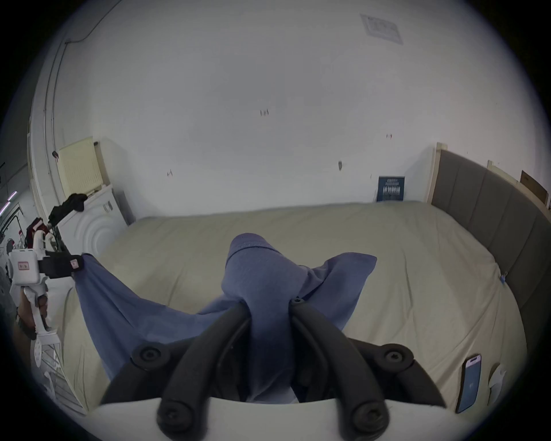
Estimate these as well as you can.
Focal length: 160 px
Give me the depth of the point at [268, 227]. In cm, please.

approx. 67.1cm

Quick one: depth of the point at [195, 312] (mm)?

approx. 356mm

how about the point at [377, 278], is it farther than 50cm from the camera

no

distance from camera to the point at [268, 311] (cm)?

approx. 8.3cm

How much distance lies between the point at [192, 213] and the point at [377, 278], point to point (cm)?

approx. 103.9cm

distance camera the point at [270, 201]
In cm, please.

approx. 87.7cm

